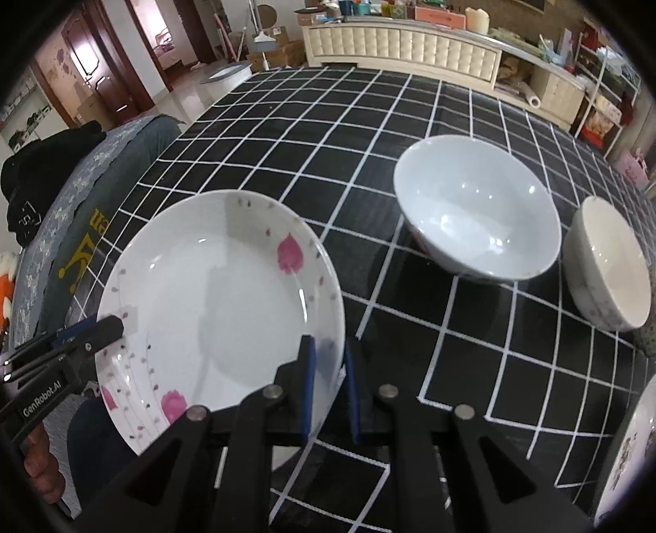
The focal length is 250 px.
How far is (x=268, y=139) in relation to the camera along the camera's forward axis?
25.0 centimetres

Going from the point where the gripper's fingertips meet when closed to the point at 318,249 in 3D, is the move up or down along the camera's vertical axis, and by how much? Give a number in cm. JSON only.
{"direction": "up", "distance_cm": 5.2}

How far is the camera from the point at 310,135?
0.24 metres

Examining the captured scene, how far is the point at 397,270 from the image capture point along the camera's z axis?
0.552 feet

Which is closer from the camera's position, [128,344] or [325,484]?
[325,484]

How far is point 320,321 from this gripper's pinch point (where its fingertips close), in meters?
0.01

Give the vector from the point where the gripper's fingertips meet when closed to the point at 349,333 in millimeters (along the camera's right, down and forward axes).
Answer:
(12, -2, 26)

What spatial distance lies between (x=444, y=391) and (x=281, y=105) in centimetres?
37.4

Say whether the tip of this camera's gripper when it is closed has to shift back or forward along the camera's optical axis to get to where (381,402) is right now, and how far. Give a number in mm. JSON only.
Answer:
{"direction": "back", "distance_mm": 57}

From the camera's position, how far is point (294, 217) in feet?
0.44

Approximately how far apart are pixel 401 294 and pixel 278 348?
0.280 feet

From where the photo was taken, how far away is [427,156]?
0.14 meters

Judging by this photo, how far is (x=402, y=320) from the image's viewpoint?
0.505ft

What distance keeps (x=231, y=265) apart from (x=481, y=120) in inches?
13.45

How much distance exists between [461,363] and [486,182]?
12.9 cm

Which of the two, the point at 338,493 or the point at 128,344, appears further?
the point at 128,344

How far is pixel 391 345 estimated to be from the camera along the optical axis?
14.9cm

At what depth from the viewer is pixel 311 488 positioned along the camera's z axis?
115 millimetres

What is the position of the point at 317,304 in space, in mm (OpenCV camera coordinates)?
(-6, 14, 133)

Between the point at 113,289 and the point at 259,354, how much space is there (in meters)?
0.13

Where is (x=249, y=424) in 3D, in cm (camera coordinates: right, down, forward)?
(-2.3, 4.2, 6.0)

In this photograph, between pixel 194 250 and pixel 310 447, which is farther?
pixel 194 250

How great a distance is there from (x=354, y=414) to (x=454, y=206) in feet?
0.51

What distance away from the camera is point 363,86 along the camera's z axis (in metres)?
0.29

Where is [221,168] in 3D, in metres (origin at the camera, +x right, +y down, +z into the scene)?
(-0.119, -0.122, 0.241)
